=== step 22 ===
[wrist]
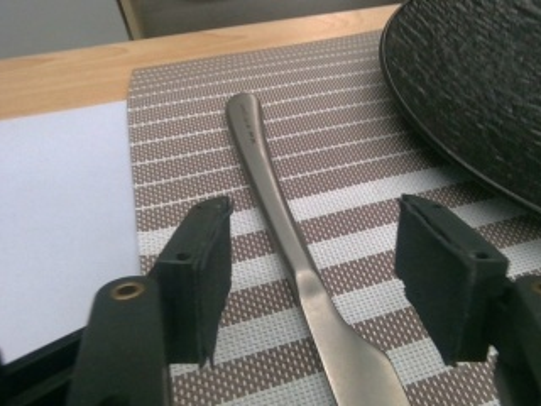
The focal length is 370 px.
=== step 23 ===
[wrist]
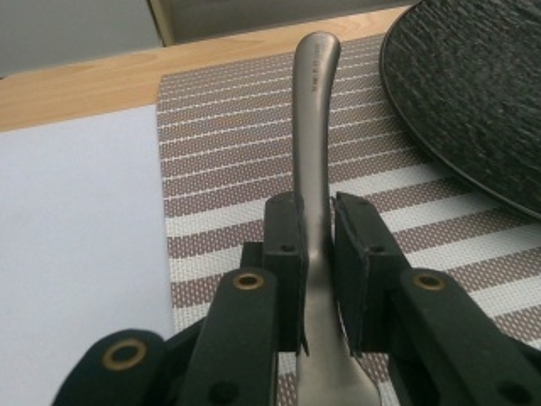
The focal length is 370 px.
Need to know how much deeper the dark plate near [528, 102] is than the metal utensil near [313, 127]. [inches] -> 3.0 in
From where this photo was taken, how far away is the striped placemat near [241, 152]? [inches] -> 7.7 in
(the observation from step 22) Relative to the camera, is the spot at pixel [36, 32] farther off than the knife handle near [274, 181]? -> yes
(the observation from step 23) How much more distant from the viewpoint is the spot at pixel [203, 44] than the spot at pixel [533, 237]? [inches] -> 5.5 in
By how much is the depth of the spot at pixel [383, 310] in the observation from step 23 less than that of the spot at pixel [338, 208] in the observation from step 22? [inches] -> 3.0 in
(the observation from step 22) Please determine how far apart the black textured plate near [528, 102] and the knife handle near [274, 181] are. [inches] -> 5.2 in
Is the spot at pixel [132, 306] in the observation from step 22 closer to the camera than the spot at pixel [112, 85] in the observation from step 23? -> yes
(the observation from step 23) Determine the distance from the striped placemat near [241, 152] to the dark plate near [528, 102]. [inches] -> 6.1 in
